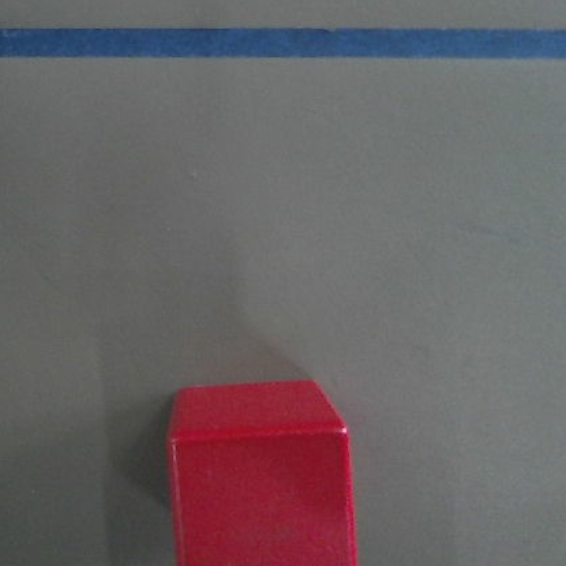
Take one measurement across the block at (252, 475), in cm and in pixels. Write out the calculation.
True size ≈ 4.8 cm
Endpoints: (171, 480), (352, 471)
Size in the image = √((352 - 171)² + (480 - 471)²) = 181 px
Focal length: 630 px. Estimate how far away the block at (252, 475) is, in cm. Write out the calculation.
Depth = focal length × true size / size in the image = 630 × 4.8 / 181 = 16.7 cm
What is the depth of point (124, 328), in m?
0.221
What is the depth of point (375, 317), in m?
0.220
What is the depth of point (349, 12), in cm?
21.6
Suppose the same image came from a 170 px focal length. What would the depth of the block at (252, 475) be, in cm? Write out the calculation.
Depth = focal length × true size / size in the image = 170 × 4.8 / 181 = 4.5 cm
